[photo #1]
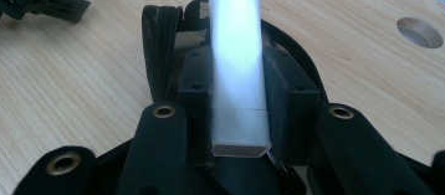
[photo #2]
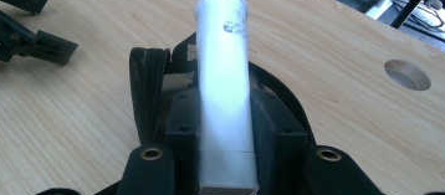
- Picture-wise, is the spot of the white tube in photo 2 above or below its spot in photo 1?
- Below.
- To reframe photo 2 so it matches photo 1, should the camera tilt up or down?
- Down.
